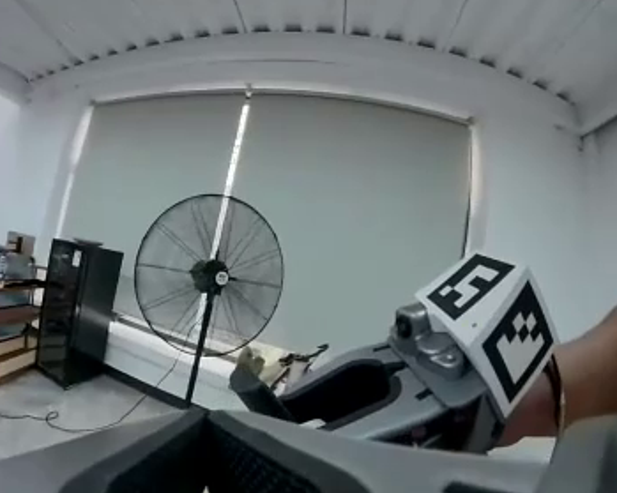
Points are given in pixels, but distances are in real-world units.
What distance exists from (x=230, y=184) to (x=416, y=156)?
1424 millimetres

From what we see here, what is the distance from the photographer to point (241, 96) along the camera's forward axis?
2.147 meters

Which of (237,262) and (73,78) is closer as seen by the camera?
(237,262)

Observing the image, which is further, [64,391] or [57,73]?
[57,73]

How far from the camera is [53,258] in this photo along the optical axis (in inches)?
50.59

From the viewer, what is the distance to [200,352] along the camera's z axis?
124.4 centimetres

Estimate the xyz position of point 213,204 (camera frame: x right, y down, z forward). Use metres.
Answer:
(-0.453, -0.218, 1.249)

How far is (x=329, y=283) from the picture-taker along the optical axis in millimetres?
1936

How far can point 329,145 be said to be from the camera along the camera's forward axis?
6.827 feet

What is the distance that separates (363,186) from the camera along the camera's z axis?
6.687 ft

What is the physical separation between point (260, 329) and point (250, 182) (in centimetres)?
121.1

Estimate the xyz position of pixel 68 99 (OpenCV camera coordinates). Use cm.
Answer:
(-242.2, -176.9, 195.3)

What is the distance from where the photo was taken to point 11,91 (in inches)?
65.24

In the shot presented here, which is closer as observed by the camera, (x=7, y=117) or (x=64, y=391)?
(x=64, y=391)

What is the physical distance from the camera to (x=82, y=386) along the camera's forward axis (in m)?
1.296

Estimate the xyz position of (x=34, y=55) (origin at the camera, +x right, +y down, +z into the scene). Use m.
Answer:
(-2.573, -2.234, 1.513)

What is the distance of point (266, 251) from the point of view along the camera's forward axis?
50.54 inches

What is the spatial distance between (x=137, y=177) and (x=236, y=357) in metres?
1.820

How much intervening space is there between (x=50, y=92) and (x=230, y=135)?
96.80 inches

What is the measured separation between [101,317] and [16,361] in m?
0.755

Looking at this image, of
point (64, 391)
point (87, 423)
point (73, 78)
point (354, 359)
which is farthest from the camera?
point (73, 78)

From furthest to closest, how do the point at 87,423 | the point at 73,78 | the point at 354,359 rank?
1. the point at 73,78
2. the point at 87,423
3. the point at 354,359

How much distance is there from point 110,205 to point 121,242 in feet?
1.314
